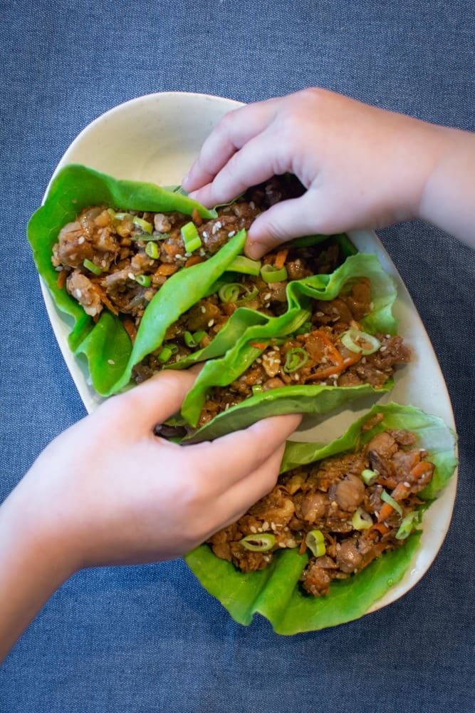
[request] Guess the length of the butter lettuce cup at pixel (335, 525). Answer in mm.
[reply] about 155 mm
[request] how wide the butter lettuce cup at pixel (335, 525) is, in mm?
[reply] about 97 mm
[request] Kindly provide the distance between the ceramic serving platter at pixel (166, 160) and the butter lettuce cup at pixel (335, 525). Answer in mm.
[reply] about 225 mm
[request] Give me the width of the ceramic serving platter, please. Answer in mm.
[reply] about 179 mm
